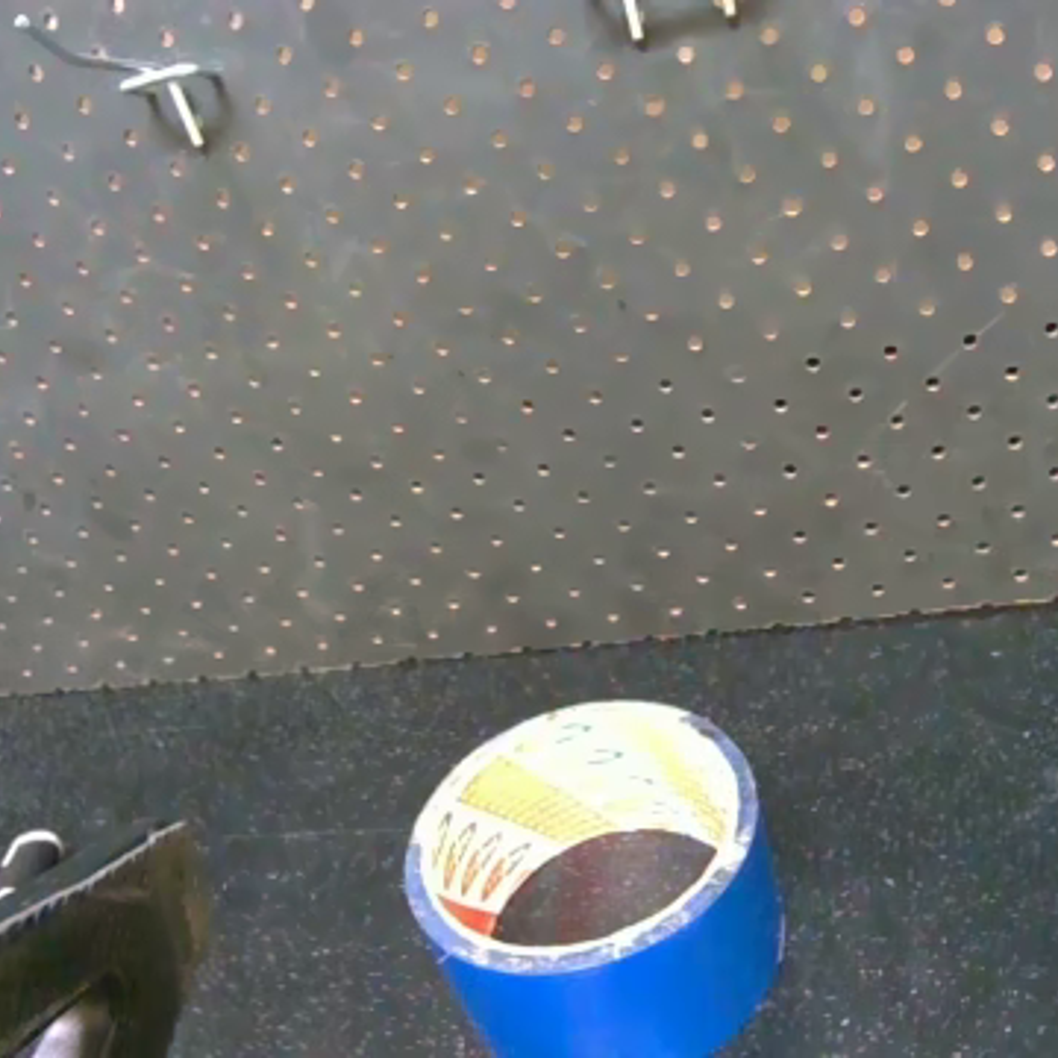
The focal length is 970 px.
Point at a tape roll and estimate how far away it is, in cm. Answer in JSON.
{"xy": [586, 877], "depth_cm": 28.6}
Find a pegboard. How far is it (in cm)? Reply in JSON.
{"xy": [836, 310], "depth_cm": 31.8}
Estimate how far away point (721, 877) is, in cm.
22.7
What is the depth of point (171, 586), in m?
0.41
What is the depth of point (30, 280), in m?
0.36
